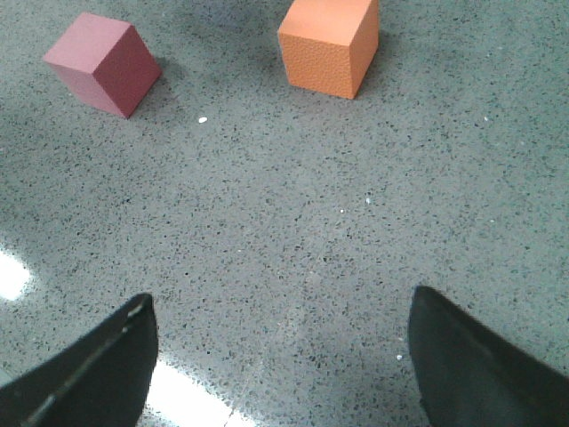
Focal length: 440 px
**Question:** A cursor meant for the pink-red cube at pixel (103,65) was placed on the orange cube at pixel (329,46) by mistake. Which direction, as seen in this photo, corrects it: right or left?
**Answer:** Left

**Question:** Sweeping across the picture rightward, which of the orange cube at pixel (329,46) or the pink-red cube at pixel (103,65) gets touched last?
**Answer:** The orange cube

